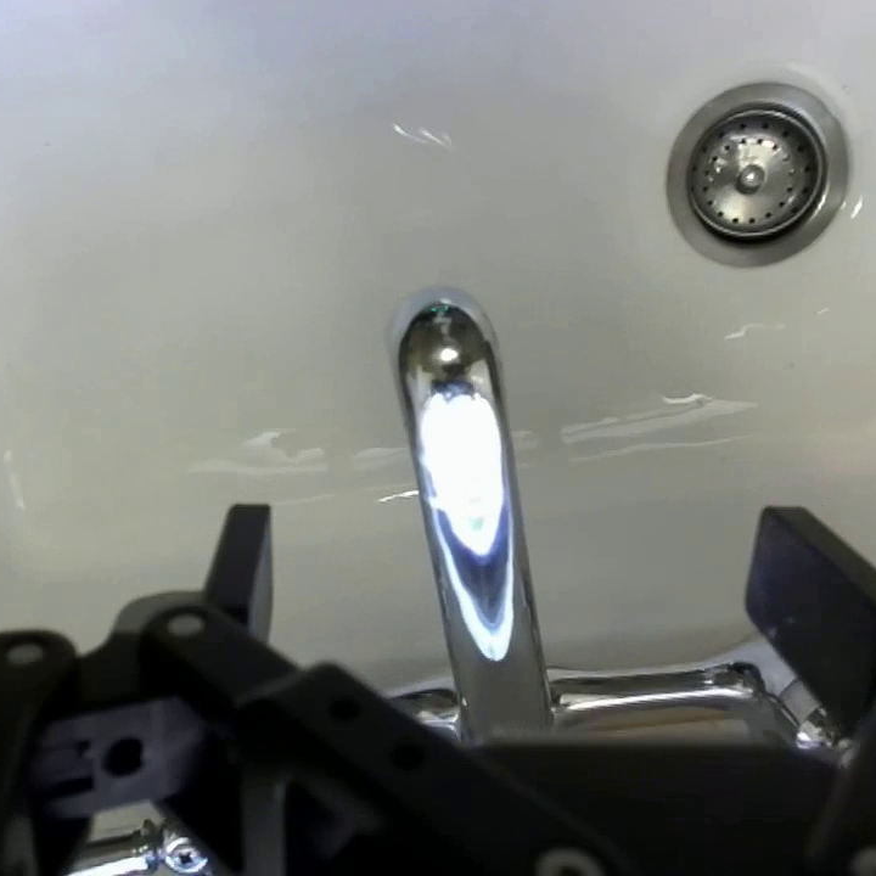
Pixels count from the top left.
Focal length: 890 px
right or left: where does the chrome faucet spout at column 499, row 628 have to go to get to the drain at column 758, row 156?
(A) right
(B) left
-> A
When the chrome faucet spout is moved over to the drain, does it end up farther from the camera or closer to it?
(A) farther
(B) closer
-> A
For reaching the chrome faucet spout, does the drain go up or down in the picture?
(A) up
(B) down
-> B
